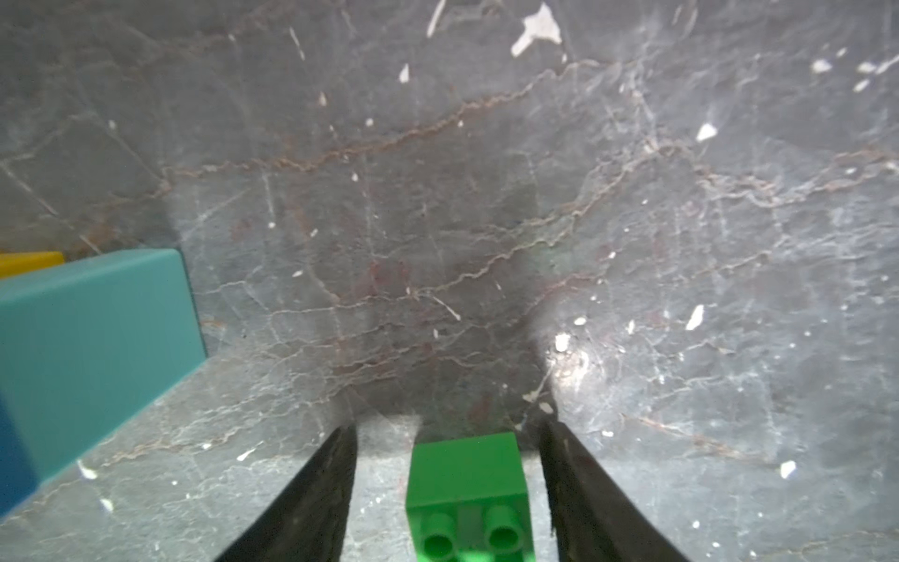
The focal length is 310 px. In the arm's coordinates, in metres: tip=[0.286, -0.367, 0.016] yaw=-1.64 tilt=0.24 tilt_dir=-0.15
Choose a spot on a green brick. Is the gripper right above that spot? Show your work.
Green brick: pixel (467, 480)
Where the gripper would land: (449, 446)
Error right in the image ≈ 0.004 m
Error up in the image ≈ 0.002 m
Image right, in the arm's axes = (cos(yaw), sin(yaw)) = (cos(-1.64), sin(-1.64)) = (-0.069, -0.998)
Image up, in the arm's axes = (-sin(yaw), cos(yaw)) = (0.998, -0.069)
Move = error right · image right + error up · image up = 0.004 · (-0.069, -0.998) + 0.002 · (0.998, -0.069) = (0.002, -0.004) m
Goal = tip + move = (0.286, -0.367) + (0.002, -0.004) = (0.288, -0.371) m
Distance to move = √(0.002² + (-0.004)²) = 0.004 m
Lined up (within 0.02 m)? 0.004 < 0.02, so yes
